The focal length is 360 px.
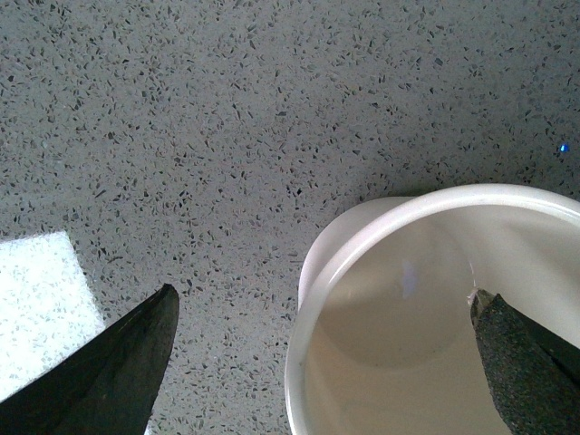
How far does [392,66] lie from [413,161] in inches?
1.70

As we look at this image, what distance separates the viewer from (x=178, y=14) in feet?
0.526

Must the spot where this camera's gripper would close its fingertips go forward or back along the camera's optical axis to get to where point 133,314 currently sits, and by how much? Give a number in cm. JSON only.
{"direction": "back", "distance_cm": 1.7}

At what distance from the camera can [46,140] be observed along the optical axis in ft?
0.536

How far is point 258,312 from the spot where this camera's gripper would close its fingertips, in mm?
72

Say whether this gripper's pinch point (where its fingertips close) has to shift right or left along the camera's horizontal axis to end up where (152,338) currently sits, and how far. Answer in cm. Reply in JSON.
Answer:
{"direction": "left", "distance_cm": 4.0}

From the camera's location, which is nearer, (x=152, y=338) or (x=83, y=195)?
(x=152, y=338)

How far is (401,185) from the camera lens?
163 millimetres

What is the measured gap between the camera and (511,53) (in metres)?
0.159

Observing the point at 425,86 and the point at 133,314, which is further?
the point at 425,86

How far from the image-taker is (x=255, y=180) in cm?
16.3

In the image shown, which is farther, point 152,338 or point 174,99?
point 174,99

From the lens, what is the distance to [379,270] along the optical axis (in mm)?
162

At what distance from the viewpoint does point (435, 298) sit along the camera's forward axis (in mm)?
163

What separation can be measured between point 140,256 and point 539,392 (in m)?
0.152

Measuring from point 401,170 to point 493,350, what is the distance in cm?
9.1

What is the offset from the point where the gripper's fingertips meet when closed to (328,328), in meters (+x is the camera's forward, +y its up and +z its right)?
(0.062, -0.026, 0.009)

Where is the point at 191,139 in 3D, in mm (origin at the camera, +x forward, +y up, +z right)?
(162, 38, -44)

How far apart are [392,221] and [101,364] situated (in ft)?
0.213

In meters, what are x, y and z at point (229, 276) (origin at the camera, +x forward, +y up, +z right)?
(0.166, -0.025, -0.027)

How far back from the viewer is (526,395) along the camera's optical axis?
80 mm

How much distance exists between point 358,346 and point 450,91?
4.78 inches

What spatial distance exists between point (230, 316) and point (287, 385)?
0.092 metres

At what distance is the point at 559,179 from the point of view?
16.1 cm

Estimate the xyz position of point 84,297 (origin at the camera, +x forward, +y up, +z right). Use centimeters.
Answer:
(16.7, -3.5, -9.5)
